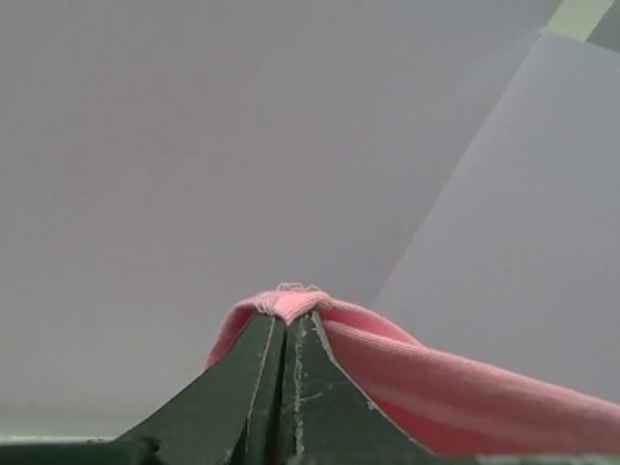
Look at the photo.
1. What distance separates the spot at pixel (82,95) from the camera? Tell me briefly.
Maybe 74.0 cm.
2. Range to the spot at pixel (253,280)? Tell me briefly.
It's roughly 104.3 cm from the lens.
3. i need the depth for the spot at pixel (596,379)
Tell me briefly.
92.0 cm.
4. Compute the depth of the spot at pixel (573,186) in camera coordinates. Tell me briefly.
About 101.1 cm.
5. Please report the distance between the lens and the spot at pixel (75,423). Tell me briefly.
The depth is 100.5 cm.
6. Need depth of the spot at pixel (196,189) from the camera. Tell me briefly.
89.3 cm, roughly.
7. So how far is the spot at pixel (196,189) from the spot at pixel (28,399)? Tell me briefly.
Roughly 39.5 cm in a straight line.
